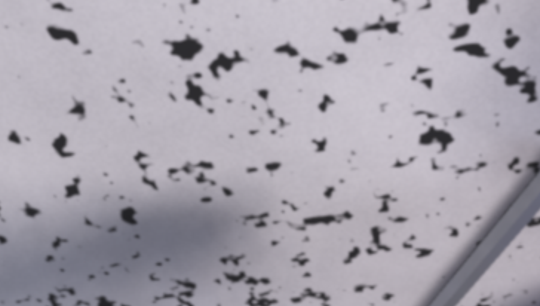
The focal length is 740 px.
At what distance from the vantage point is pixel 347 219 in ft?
0.512

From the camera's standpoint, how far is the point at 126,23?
124 mm

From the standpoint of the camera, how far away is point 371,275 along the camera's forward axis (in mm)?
170

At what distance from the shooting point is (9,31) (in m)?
0.127

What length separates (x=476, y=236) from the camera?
0.520ft

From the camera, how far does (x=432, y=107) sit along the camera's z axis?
133mm
